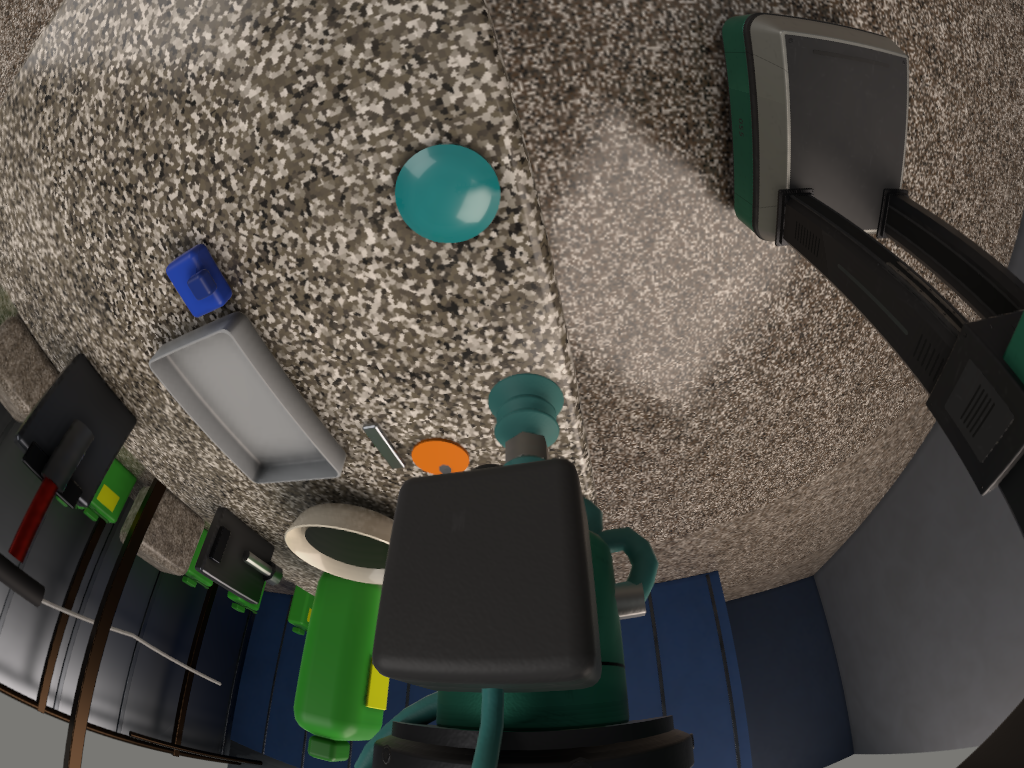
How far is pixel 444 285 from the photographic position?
28.3 cm

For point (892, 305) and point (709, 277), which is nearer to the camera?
point (892, 305)

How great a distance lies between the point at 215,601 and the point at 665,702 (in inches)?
163.66

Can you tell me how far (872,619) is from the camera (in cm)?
218.0

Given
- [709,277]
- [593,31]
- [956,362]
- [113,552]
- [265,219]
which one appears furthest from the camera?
[113,552]

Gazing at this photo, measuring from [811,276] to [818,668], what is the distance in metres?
4.210

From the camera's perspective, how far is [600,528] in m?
0.095

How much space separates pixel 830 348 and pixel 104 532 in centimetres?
483.5

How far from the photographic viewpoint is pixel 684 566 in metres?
2.698

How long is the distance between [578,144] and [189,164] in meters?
0.903

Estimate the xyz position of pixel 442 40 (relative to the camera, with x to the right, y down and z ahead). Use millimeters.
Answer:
(-39, -191, 170)

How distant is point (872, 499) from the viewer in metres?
2.249

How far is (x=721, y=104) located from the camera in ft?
2.552

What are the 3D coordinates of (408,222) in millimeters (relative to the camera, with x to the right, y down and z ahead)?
(-66, -103, 243)

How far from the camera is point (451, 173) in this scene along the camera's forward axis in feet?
0.709

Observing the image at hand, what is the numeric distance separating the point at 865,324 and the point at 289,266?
1842 millimetres

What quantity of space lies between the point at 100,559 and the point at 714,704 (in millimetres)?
4814

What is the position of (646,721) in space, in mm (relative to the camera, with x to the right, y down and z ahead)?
(22, 55, 49)

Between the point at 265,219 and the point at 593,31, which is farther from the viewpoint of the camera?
the point at 593,31

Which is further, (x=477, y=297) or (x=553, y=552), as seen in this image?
(x=477, y=297)

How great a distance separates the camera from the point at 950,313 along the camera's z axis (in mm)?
344

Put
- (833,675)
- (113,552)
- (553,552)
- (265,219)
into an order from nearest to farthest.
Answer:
(553,552)
(265,219)
(113,552)
(833,675)

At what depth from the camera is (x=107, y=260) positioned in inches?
9.52
